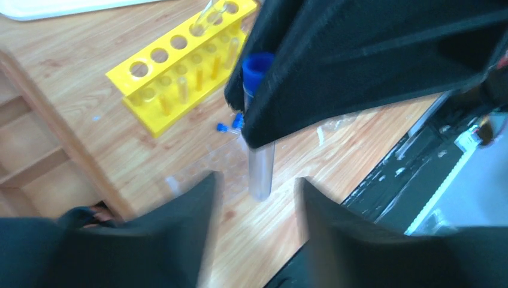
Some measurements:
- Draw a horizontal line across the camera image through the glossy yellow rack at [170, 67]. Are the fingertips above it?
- no
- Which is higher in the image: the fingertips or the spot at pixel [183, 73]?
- the spot at pixel [183, 73]
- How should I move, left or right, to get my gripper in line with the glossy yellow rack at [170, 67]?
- left
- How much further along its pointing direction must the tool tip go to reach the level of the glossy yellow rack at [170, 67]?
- 211 millimeters
